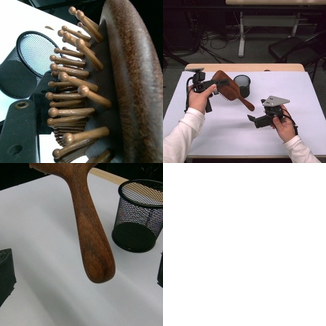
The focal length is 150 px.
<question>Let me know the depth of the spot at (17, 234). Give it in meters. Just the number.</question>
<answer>0.303</answer>
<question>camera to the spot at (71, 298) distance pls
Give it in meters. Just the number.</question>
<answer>0.211</answer>
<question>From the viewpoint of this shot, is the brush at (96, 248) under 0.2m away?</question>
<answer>Yes</answer>
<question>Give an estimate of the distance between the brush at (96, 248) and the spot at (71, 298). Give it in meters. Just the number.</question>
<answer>0.111</answer>
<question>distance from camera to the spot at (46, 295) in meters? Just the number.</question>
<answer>0.213</answer>
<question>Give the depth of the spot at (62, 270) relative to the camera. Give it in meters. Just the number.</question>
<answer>0.244</answer>
